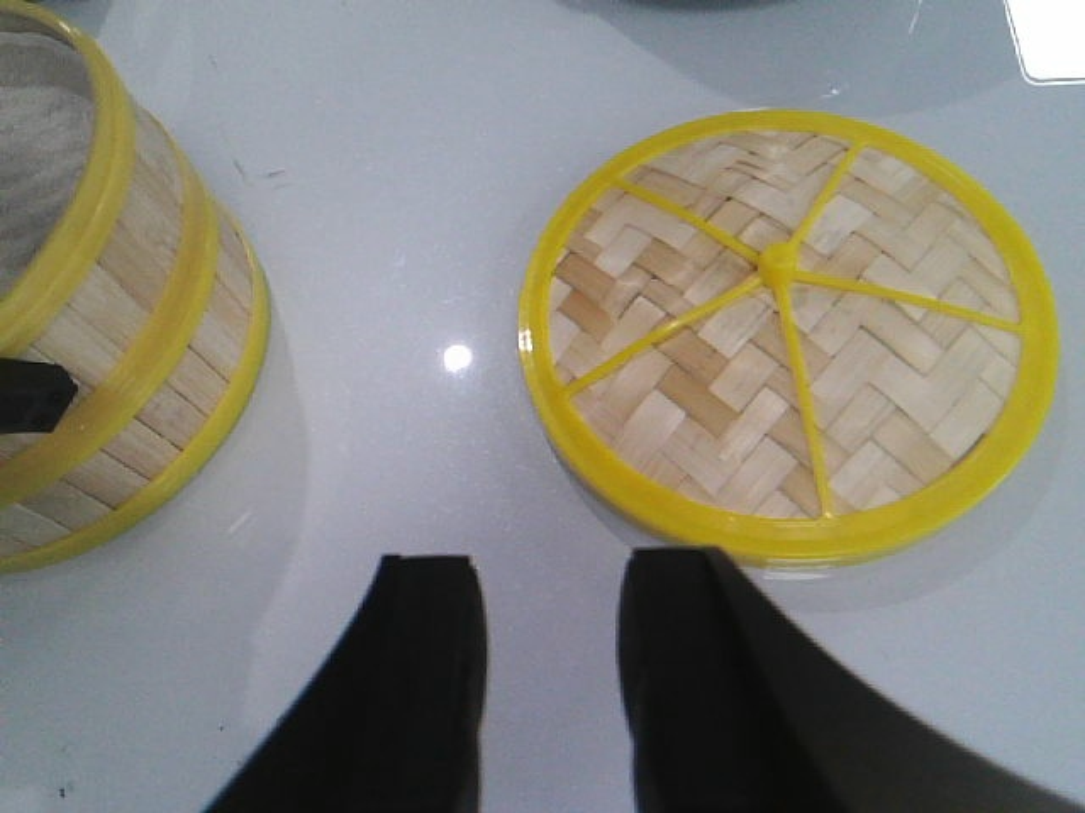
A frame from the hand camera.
Width-wise, the woven lid @ 789,342 comes in at 21.7 cm.
